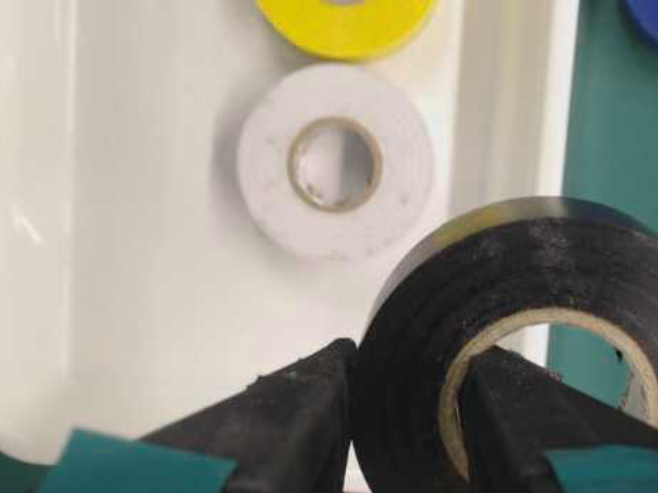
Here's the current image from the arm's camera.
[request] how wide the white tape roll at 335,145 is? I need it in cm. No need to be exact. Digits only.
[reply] 8
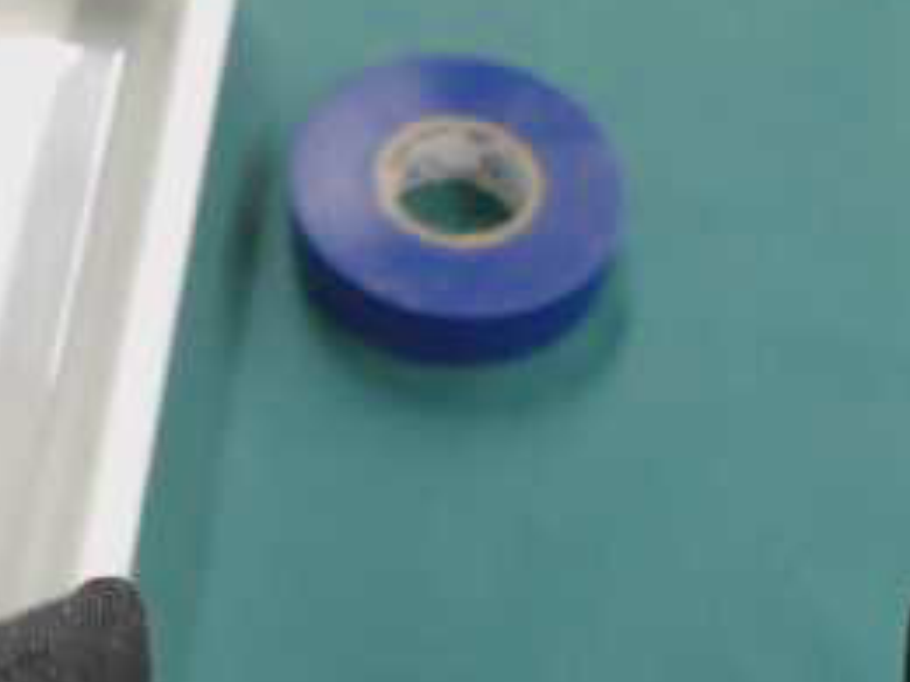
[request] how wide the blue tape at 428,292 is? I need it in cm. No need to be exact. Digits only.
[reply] 7
